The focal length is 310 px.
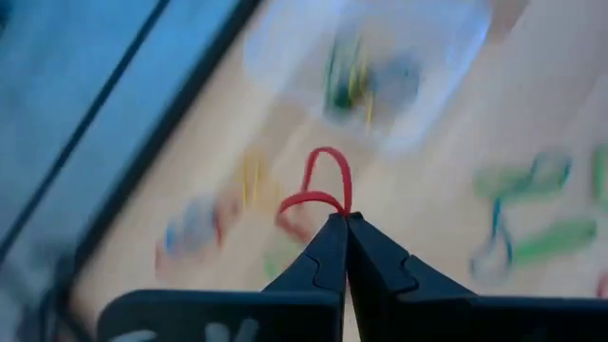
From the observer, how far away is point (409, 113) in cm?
33.3

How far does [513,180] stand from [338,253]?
296 mm

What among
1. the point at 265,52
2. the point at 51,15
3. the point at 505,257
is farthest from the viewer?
the point at 51,15

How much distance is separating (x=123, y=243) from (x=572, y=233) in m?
0.495

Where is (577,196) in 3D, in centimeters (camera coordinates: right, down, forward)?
(25.0, 2.0, 28.1)

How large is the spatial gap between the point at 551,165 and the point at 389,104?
16.5 centimetres

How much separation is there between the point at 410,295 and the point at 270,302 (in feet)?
0.103

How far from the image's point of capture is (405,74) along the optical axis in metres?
0.342

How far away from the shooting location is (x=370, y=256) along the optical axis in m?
0.072

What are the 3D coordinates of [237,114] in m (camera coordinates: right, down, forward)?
(-0.087, -0.076, 0.389)

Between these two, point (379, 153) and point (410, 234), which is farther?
point (379, 153)

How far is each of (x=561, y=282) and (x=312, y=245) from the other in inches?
12.15

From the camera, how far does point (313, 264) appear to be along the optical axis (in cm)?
6.8

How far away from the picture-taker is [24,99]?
1517 millimetres

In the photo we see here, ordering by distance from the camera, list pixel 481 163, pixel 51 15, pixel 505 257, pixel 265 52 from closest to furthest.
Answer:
pixel 505 257, pixel 481 163, pixel 265 52, pixel 51 15

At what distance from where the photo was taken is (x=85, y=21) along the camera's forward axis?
1.406 metres

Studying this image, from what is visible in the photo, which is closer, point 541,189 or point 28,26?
point 541,189

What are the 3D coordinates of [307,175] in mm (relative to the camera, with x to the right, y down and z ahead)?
(1, 1, 351)

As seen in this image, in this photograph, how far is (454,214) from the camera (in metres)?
0.305

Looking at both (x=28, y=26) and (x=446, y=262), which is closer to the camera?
(x=446, y=262)

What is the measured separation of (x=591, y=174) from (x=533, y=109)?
0.078m

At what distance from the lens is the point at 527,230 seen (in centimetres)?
28.6

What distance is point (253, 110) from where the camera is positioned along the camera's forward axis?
1.259 feet
